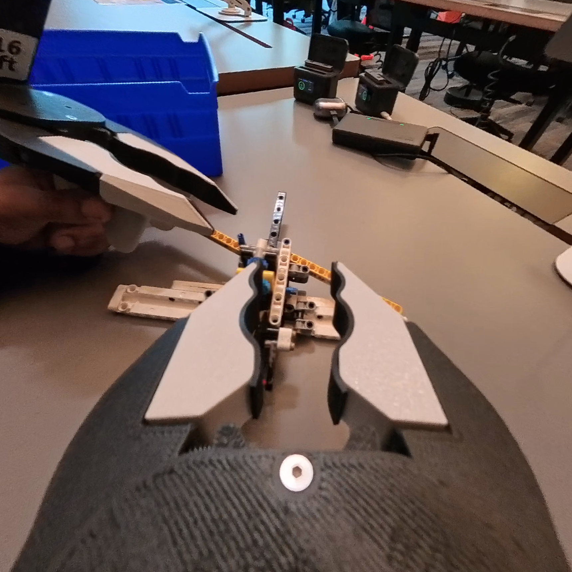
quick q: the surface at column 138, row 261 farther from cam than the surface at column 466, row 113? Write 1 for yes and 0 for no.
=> 0
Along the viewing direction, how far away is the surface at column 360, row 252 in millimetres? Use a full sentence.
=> The estimated depth of the surface at column 360, row 252 from the camera is 269 millimetres.
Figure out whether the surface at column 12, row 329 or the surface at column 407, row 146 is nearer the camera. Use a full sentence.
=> Between the surface at column 407, row 146 and the surface at column 12, row 329, the one closer to the camera is the surface at column 12, row 329.
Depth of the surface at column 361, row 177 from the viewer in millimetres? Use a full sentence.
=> In camera coordinates, the surface at column 361, row 177 has a depth of 357 millimetres.
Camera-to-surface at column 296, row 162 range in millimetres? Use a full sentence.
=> Along the camera's viewing axis, the surface at column 296, row 162 is 375 millimetres out.
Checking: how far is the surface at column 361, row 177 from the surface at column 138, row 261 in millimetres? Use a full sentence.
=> The real-world distance between the surface at column 361, row 177 and the surface at column 138, row 261 is approximately 289 millimetres.
